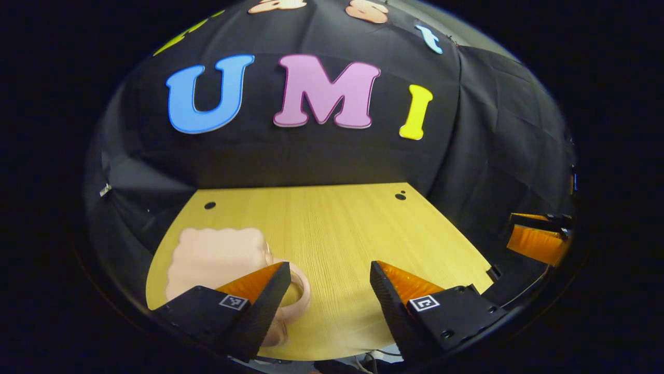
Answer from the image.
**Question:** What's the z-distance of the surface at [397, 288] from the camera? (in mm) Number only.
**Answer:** 88

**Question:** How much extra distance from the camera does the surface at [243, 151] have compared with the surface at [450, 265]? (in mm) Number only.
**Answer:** 121

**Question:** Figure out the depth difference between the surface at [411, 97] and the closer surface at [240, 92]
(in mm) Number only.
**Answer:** 154

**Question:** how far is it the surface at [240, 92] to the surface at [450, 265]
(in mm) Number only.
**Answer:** 969

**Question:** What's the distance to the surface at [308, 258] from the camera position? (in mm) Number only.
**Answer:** 464

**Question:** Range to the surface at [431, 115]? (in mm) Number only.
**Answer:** 631

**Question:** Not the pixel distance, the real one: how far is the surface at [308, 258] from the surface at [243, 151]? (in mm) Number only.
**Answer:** 485

